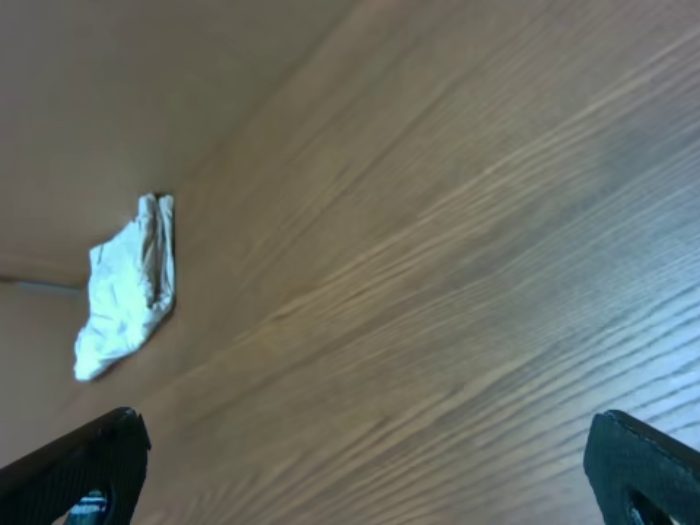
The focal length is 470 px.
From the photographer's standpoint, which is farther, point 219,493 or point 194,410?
point 194,410

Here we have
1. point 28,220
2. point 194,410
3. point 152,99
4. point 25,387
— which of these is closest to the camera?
point 194,410

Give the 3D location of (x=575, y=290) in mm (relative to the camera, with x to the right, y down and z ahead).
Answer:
(158, 20, 326)

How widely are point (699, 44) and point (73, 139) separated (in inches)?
31.34

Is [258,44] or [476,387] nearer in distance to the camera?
[476,387]

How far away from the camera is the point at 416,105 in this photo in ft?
1.637

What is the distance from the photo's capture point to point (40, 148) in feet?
2.446

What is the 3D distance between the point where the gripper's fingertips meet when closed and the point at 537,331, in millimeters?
275

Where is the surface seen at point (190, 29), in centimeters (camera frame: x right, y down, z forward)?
(-21.2, -31.0, 63.2)

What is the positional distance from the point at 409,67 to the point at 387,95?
0.125 ft

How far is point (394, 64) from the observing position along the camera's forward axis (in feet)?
1.792

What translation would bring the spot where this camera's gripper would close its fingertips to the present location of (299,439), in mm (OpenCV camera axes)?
(-52, 141, 375)

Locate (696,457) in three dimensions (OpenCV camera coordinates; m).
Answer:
(0.052, 0.029, 0.069)

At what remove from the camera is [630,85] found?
341mm

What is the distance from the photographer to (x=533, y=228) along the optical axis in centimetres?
36.3

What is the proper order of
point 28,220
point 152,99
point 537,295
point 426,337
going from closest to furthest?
point 537,295, point 426,337, point 152,99, point 28,220

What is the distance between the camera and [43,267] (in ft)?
3.287

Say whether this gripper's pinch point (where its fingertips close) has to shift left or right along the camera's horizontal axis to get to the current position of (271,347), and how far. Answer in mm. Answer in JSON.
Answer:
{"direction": "left", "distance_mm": 91}

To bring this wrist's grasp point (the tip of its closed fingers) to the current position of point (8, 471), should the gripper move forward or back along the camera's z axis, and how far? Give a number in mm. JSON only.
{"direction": "back", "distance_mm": 27}

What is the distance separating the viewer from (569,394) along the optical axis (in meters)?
0.308

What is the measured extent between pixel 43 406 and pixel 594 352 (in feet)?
3.437

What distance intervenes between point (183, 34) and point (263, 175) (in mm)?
212

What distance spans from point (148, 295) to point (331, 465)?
0.436m

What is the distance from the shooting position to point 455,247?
16.08 inches

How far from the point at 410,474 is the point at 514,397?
107 mm

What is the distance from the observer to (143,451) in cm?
9.5

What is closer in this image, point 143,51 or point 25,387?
point 143,51
